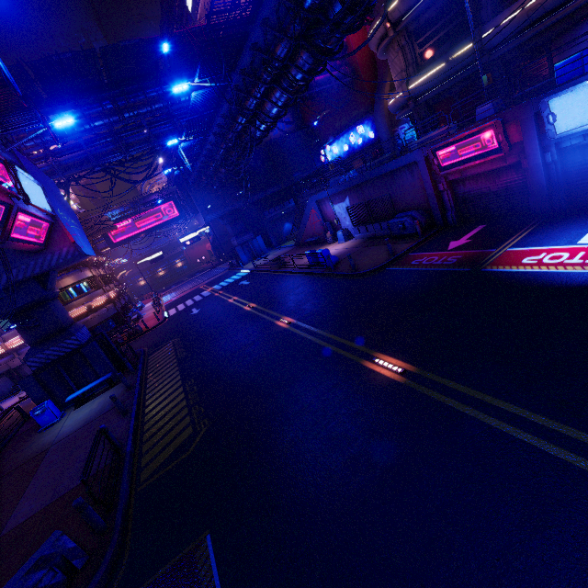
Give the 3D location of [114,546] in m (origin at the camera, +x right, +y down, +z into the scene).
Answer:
(-4.08, 5.72, 6.67)

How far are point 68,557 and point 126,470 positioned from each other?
2.71m

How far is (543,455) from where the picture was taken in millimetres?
4816

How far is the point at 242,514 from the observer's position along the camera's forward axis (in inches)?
245

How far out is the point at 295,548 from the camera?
517 centimetres

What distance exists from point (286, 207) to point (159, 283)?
45.6 metres

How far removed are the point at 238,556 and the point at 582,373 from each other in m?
7.49

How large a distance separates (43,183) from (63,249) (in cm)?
468

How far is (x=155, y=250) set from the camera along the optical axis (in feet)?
251

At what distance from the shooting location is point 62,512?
28.2 feet

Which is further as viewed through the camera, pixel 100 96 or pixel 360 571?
pixel 100 96

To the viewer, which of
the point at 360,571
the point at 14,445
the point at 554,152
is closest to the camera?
the point at 360,571

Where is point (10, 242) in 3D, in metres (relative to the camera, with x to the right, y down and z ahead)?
(-11.43, -2.09, 11.86)

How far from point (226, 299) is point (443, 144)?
65.0 feet

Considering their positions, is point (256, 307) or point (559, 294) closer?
point (559, 294)

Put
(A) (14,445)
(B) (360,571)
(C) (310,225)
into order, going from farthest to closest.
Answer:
1. (C) (310,225)
2. (A) (14,445)
3. (B) (360,571)

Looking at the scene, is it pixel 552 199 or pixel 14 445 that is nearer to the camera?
pixel 552 199

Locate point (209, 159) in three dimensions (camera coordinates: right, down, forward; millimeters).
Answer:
(-7850, -12568, 27453)

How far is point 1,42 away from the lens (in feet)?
228

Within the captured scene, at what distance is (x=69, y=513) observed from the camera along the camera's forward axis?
332 inches

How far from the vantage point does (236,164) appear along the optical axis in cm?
2844

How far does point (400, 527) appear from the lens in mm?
4766

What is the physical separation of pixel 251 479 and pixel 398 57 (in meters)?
27.1
